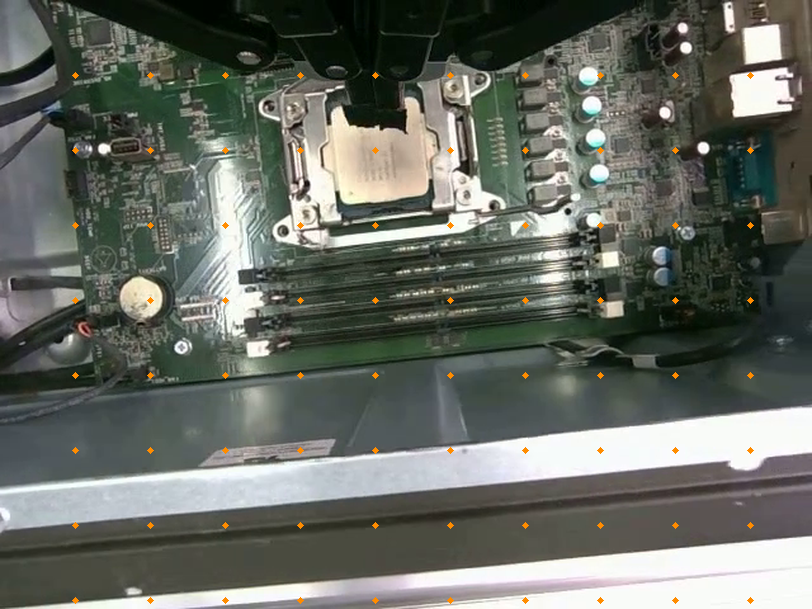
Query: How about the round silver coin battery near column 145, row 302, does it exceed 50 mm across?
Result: no
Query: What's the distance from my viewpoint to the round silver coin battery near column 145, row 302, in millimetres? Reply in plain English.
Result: Roughly 223 mm.
